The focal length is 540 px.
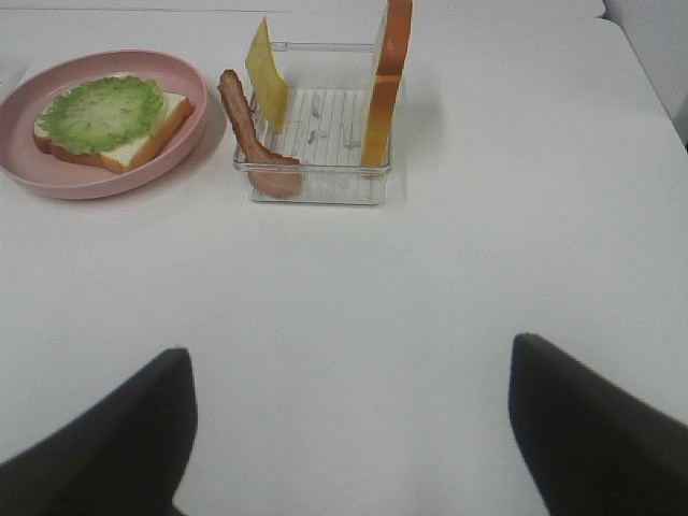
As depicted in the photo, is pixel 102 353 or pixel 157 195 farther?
pixel 157 195

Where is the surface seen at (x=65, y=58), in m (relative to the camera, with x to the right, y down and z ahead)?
(-0.326, -0.210, 0.634)

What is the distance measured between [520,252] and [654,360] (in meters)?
0.120

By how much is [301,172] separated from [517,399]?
0.354 metres

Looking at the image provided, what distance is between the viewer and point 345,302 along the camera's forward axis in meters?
0.411

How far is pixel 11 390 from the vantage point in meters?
0.372

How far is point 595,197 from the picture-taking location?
0.477 metres

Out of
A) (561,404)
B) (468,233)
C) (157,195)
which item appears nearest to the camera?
(561,404)

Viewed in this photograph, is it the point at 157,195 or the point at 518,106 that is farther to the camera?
the point at 518,106

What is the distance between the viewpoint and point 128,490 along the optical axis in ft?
0.283

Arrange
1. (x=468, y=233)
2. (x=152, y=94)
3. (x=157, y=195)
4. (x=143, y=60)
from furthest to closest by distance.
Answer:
1. (x=143, y=60)
2. (x=152, y=94)
3. (x=157, y=195)
4. (x=468, y=233)

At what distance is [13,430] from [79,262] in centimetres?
13.7

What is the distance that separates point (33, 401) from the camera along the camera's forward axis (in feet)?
1.202

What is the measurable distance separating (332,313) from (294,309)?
0.098 feet

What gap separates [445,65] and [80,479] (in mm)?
606

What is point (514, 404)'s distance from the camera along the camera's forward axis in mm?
118

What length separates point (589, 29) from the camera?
653mm

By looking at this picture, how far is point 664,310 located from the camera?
1.319 feet

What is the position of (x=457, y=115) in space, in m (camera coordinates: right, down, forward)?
(0.117, -0.126, 0.554)

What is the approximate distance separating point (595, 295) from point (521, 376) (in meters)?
0.336

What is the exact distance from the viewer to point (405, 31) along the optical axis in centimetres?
41.2

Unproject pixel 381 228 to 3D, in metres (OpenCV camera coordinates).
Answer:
(0.032, -0.008, 0.460)

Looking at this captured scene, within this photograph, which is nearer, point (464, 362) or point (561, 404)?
point (561, 404)
